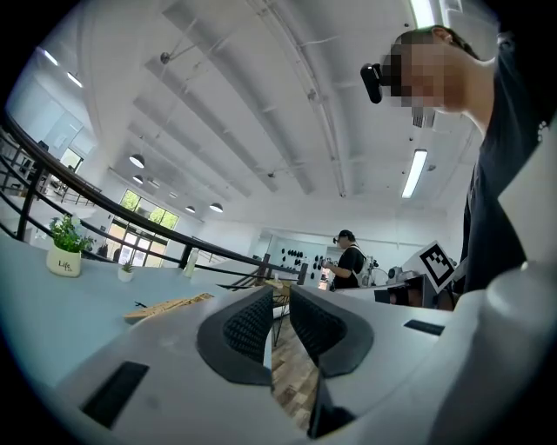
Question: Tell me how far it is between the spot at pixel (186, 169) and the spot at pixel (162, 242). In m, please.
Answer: I get 3.730 metres.

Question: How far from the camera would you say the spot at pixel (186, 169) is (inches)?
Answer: Its depth is about 172.2 inches.

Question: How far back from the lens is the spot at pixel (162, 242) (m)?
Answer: 5.036 metres, roughly.

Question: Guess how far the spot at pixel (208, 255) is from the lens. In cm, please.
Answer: About 560.7 centimetres from the camera.

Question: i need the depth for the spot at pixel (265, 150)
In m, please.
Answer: I'd say 3.343 metres.

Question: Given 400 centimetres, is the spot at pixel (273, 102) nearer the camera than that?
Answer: Yes.

